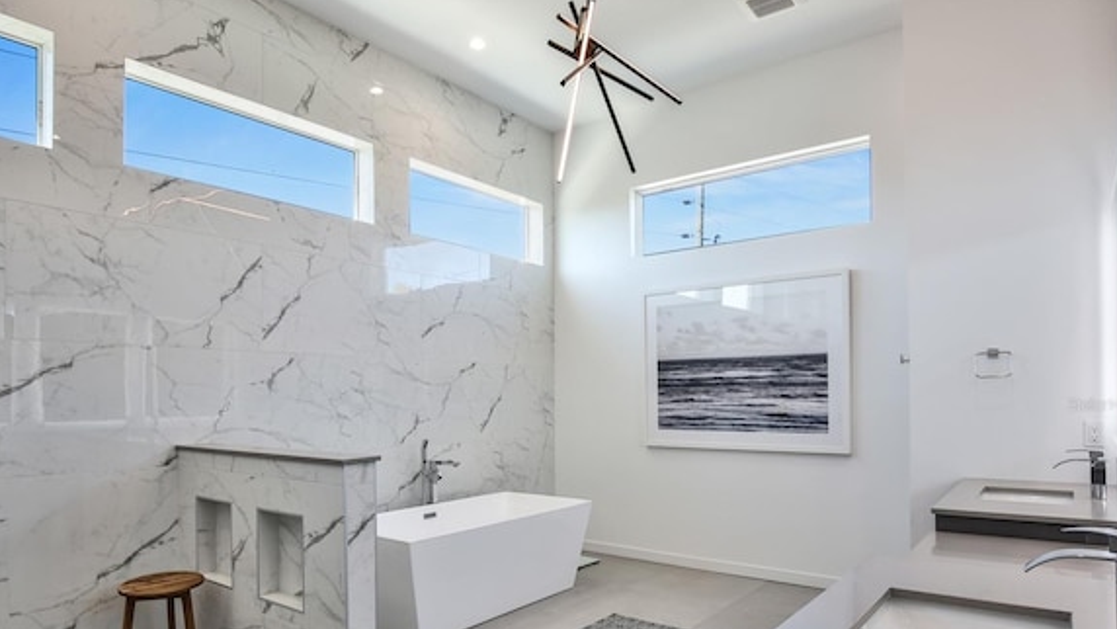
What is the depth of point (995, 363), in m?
3.52
